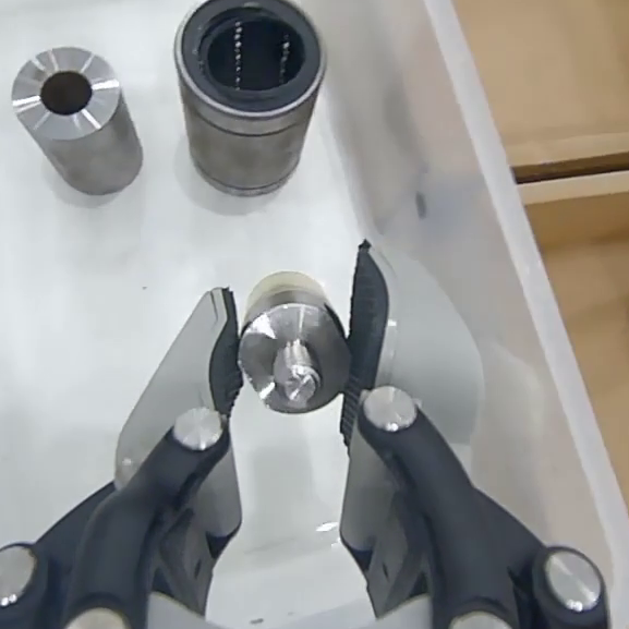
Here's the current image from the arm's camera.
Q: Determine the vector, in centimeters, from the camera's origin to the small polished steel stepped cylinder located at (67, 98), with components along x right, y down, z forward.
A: (-9.2, -7.4, 19.3)
